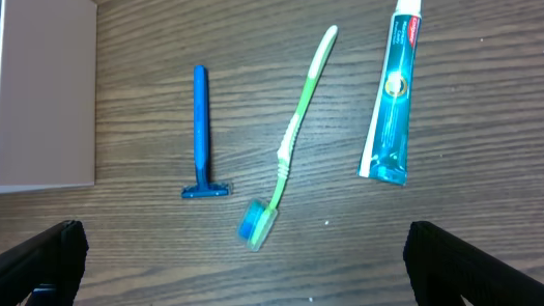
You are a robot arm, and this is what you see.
> Is the green toothbrush seen at (x=260, y=216) on the left or right of the gripper as seen in the photo?
right
> Report the depth value at the blue razor seen at (x=205, y=190). Answer in cm. Number only.
27.2
> How far to the side of the end effector does the blue razor seen at (x=205, y=190) lie in cm? Number only. Count right as positive.
-2.9
> How far ahead of your fingertips is the green toothbrush seen at (x=260, y=216), counting only the way the gripper faces in cm? Number only.
13.2
> In image terms, is the teal toothpaste tube seen at (x=382, y=166) left of the end effector? (Y/N)
N
> How deep is the teal toothpaste tube seen at (x=382, y=166) relative to the fingertips, in the gripper's pointing direction in cm? Number only.
13.6
